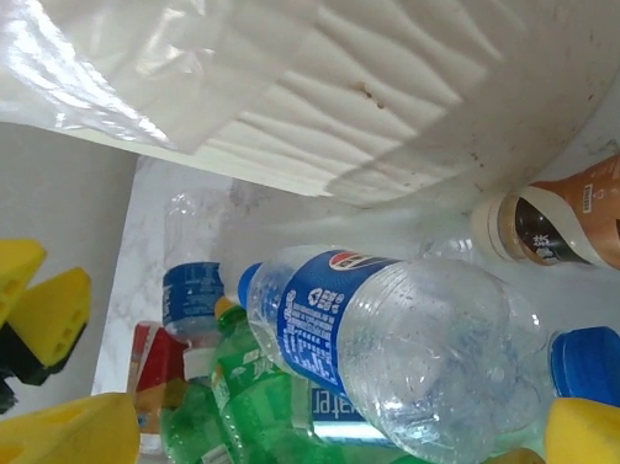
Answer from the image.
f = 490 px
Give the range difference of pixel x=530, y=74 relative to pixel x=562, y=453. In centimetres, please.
Close to 10.2 cm.
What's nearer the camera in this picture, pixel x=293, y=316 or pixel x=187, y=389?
Closer: pixel x=293, y=316
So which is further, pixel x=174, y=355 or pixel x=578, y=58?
Pixel x=174, y=355 is more distant.
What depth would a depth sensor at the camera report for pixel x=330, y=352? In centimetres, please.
16.5 cm.
